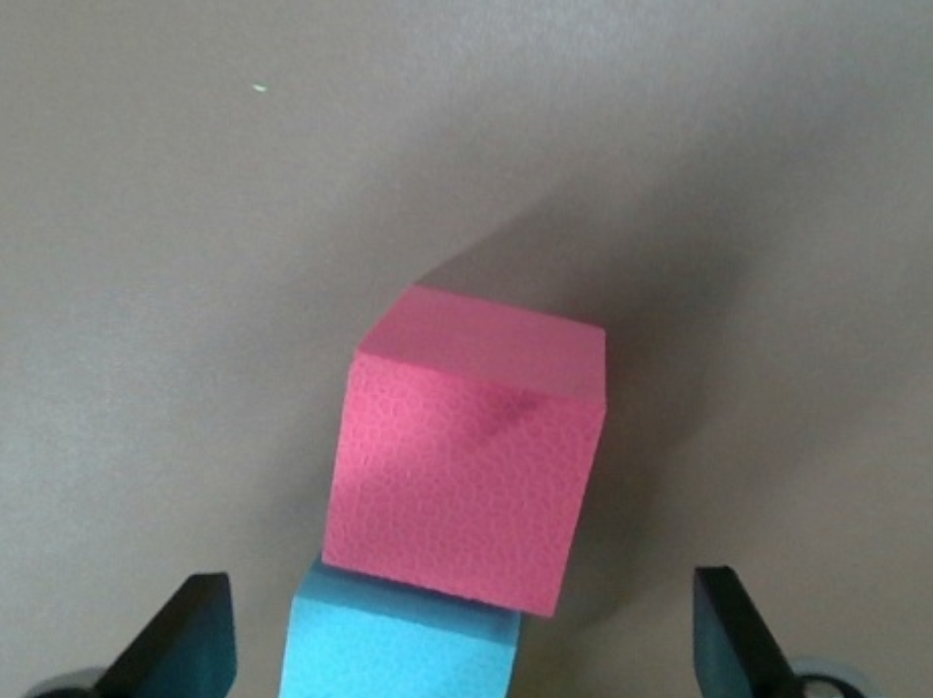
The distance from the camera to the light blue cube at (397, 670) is 20 cm.
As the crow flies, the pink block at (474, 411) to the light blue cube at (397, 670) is 8 cm.
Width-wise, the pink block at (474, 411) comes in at 6 cm.
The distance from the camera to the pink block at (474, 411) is 18 cm.
